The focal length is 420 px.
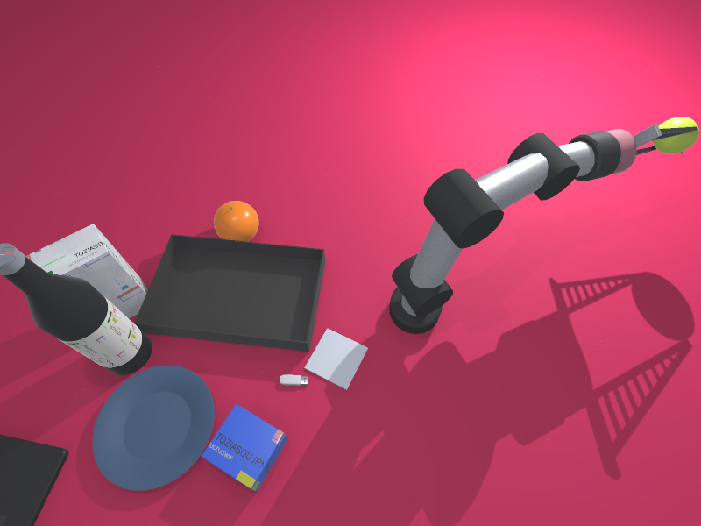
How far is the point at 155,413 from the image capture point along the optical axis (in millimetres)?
644

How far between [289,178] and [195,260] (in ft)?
0.86

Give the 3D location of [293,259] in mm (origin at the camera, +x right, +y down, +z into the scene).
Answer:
(-106, -6, 790)

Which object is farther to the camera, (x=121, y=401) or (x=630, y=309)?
(x=630, y=309)

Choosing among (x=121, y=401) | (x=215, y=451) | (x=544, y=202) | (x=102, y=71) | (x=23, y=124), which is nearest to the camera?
(x=215, y=451)

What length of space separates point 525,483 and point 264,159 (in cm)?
77.2

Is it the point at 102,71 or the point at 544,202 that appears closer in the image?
the point at 544,202

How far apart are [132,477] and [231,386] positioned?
0.18 meters

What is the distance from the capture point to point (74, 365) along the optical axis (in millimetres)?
688

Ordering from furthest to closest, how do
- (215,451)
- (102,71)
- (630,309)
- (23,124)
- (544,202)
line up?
(102,71) > (23,124) > (544,202) > (630,309) > (215,451)

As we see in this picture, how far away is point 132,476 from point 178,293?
0.967 feet

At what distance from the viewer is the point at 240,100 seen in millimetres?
1037

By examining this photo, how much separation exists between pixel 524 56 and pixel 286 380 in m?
1.04

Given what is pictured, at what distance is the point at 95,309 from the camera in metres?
0.55

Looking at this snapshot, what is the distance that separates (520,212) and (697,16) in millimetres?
989

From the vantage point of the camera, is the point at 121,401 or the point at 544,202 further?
the point at 544,202

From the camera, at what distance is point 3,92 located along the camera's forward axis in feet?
3.46

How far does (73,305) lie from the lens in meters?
0.52

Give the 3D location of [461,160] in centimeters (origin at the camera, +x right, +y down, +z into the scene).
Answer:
(24.5, -22.5, 92.8)

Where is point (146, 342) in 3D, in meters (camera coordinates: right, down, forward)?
(-0.332, 0.129, 0.686)

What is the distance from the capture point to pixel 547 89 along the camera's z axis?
3.463 feet

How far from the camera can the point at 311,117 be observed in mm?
1003

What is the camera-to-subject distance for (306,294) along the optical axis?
29.58 inches
